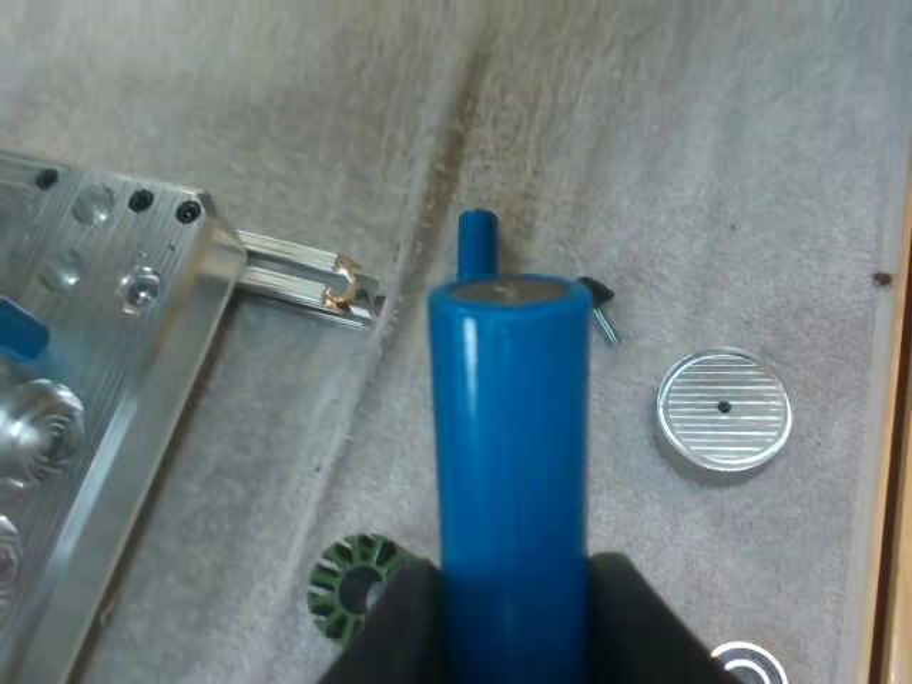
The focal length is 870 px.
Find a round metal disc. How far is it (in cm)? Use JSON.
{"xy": [723, 409], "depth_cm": 33.0}
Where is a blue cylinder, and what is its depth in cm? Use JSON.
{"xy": [510, 334], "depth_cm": 7.6}
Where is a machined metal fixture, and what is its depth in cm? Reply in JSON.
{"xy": [121, 267], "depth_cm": 34.9}
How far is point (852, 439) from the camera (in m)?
0.35
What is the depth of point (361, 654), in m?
0.07
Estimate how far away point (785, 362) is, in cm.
36.1
